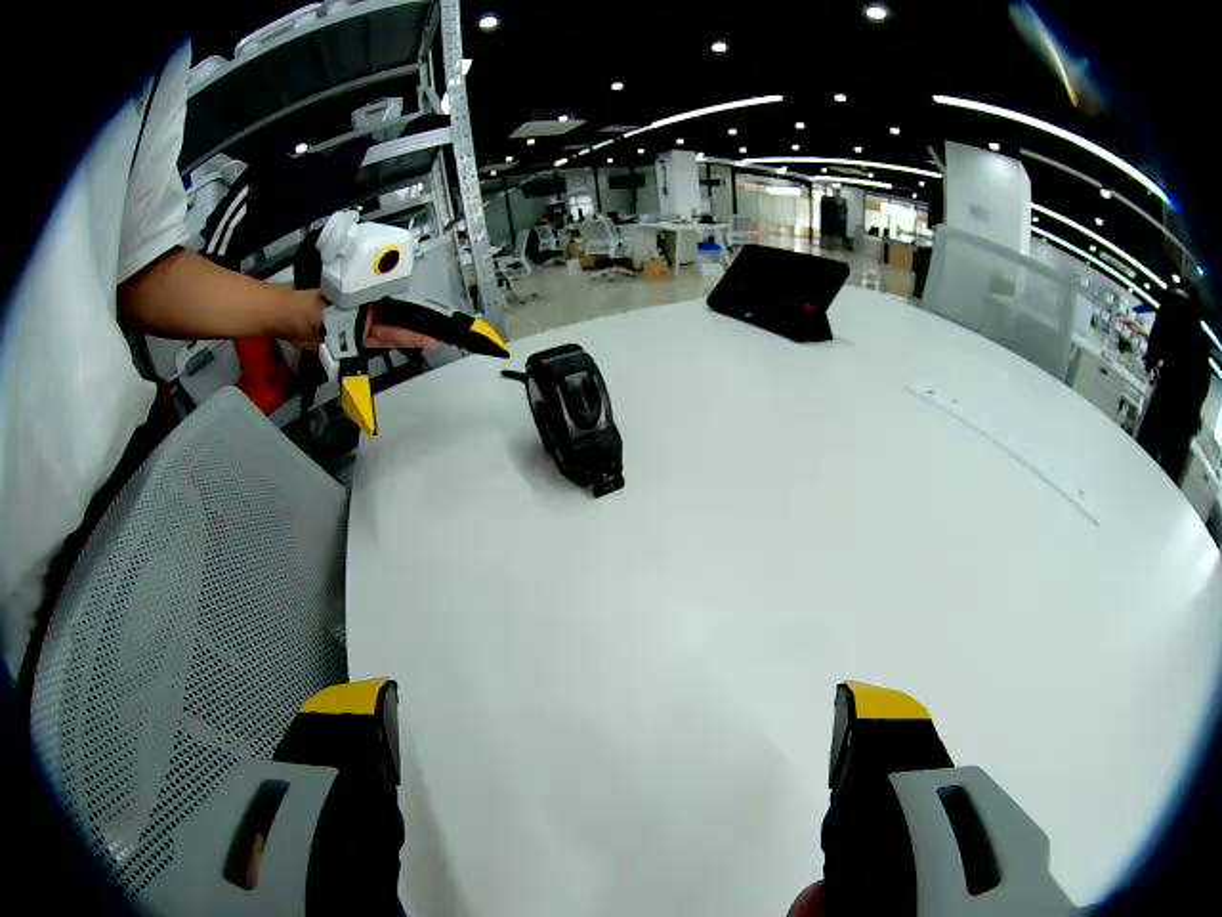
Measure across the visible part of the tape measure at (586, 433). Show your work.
Actual span ≈ 11.0 cm
Endpoints: (539, 352), (618, 489)
Span in pixels = √((618 - 539)² + (489 - 352)²) = 158 px
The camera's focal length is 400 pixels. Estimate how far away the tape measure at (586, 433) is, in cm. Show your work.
Distance from the camera = focal length · actual span / span in pixels = 400 · 11.0 / 158 = 27.8 cm
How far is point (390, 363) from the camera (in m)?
0.873
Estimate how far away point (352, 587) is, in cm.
22.7
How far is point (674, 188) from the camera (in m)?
4.459
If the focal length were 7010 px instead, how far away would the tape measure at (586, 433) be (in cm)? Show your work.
Distance from the camera = focal length · actual span / span in pixels = 7010 · 11.0 / 158 = 488.0 cm
